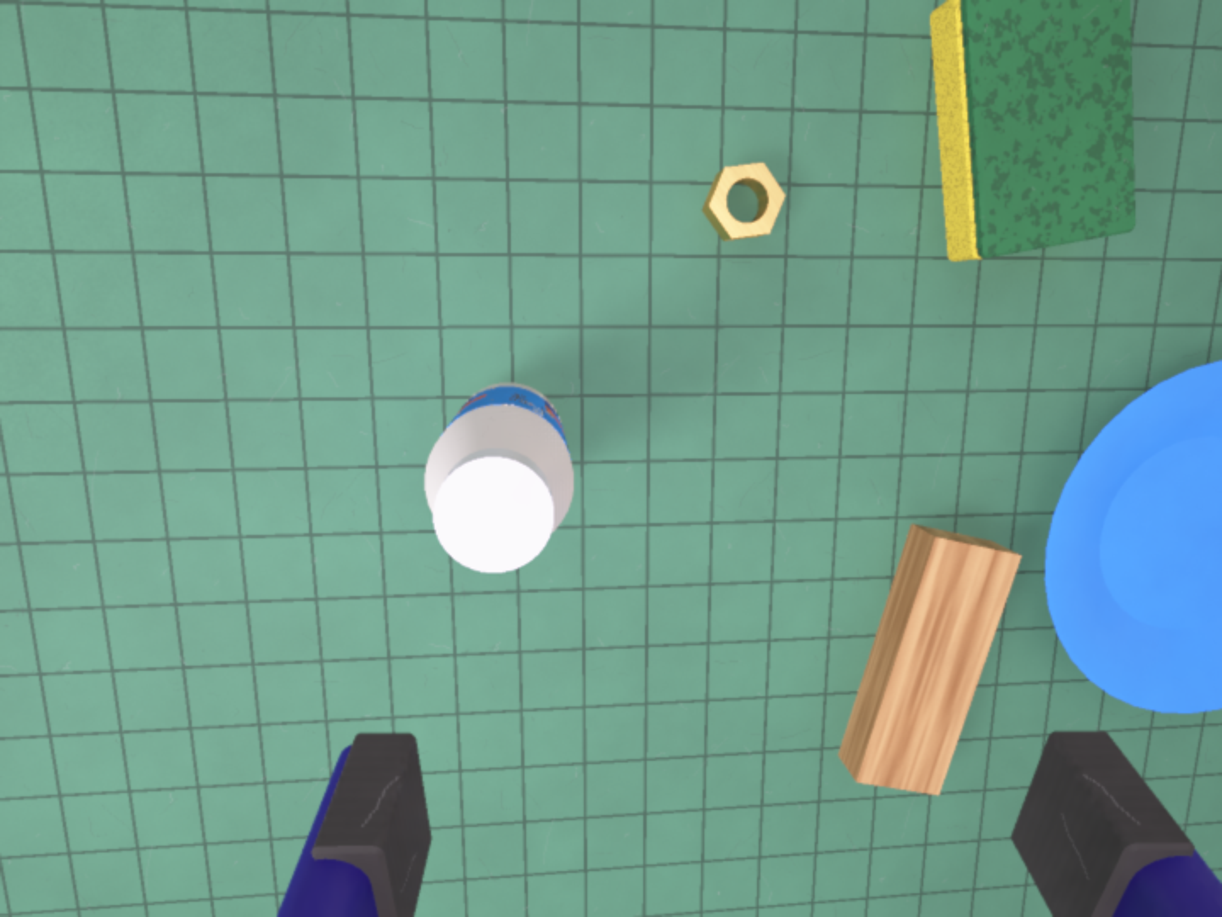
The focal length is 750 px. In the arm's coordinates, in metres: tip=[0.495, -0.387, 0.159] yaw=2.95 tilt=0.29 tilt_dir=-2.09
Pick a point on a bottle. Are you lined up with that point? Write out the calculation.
Bottle: pixel (499, 478)
Spot straight below the gripper: (598, 471)
Gap right in the picture ≈ -0.036 m
Gap up in the picture ≈ 0.026 m
Picture right, in the arm's axes = (cos(yaw), sin(yaw)) = (cos(2.95), sin(2.95)) = (-0.982, 0.190)
Picture up, in the arm's axes = (-sin(yaw), cos(yaw)) = (-0.190, -0.982)
Move = gap right · picture right + gap up · picture up = -0.036 · (-0.982, 0.190) + 0.026 · (-0.190, -0.982) = (0.030, -0.032) m
Goal = tip + move = (0.495, -0.387) + (0.030, -0.032) = (0.525, -0.419) m
Length of the move = √(0.030² + (-0.032)²) = 0.044 m
Lined up (within 0.02 m)? 0.044 ≥ 0.02, so no
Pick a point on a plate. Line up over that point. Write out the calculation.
Plate: pixel (1146, 551)
Spot straight below the gripper: (598, 471)
Gap right in the picture ≈ 0.250 m
Gap up in the picture ≈ -0.041 m
Picture right, in the arm's axes = (cos(yaw), sin(yaw)) = (cos(2.95), sin(2.95)) = (-0.982, 0.190)
Picture up, in the arm's axes = (-sin(yaw), cos(yaw)) = (-0.190, -0.982)
Move = gap right · picture right + gap up · picture up = 0.250 · (-0.982, 0.190) + (-0.041) · (-0.190, -0.982) = (-0.238, 0.088) m
Goal = tip + move = (0.495, -0.387) + (-0.238, 0.088) = (0.257, -0.299) m
Length of the move = √((-0.238)² + 0.088²) = 0.254 m
Lined up already (within 0.02 m)? 0.254 ≥ 0.02, so no
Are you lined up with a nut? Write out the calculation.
Nut: pixel (764, 196)
Spot straight below the gripper: (598, 471)
Gap right in the picture ≈ 0.063 m
Gap up in the picture ≈ 0.109 m
Picture right, in the arm's axes = (cos(yaw), sin(yaw)) = (cos(2.95), sin(2.95)) = (-0.982, 0.190)
Picture up, in the arm's axes = (-sin(yaw), cos(yaw)) = (-0.190, -0.982)
Move = gap right · picture right + gap up · picture up = 0.063 · (-0.982, 0.190) + 0.109 · (-0.190, -0.982) = (-0.083, -0.095) m
Goal = tip + move = (0.495, -0.387) + (-0.083, -0.095) = (0.412, -0.482) m
Length of the move = √((-0.083)² + (-0.095)²) = 0.126 m
Lined up (within 0.02 m)? 0.126 ≥ 0.02, so no
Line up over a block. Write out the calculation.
Block: pixel (927, 659)
Spot straight below the gripper: (598, 471)
Gap right in the picture ≈ 0.140 m
Gap up in the picture ≈ -0.081 m
Picture right, in the arm's axes = (cos(yaw), sin(yaw)) = (cos(2.95), sin(2.95)) = (-0.982, 0.190)
Picture up, in the arm's axes = (-sin(yaw), cos(yaw)) = (-0.190, -0.982)
Move = gap right · picture right + gap up · picture up = 0.140 · (-0.982, 0.190) + (-0.081) · (-0.190, -0.982) = (-0.122, 0.106) m
Goal = tip + move = (0.495, -0.387) + (-0.122, 0.106) = (0.373, -0.281) m
Length of the move = √((-0.122)² + 0.106²) = 0.162 m
Lined up already (within 0.02 m)? 0.162 ≥ 0.02, so no
